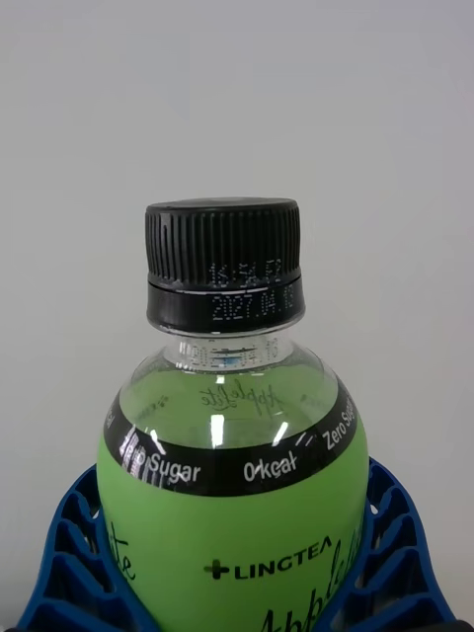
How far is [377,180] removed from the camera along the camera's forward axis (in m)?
0.219

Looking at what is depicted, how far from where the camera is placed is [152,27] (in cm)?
20.6

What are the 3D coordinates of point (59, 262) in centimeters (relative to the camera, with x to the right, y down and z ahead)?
(-10.4, -3.2, 22.9)

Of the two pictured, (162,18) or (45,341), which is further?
(45,341)

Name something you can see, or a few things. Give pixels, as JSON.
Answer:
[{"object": "green bottle", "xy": [230, 494]}]

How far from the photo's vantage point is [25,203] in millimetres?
223

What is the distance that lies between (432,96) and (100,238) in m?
0.203

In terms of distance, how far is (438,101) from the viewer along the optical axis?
212 millimetres

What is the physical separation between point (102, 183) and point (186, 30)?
94 millimetres

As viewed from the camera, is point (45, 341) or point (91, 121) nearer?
point (91, 121)

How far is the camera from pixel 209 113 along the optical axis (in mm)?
214

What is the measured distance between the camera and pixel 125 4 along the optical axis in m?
0.205

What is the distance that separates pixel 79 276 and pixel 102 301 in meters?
0.020

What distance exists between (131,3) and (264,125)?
0.309 feet

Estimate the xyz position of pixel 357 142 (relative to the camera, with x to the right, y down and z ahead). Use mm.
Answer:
(69, -98, 216)

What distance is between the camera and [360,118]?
21.3 cm

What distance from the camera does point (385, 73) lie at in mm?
209
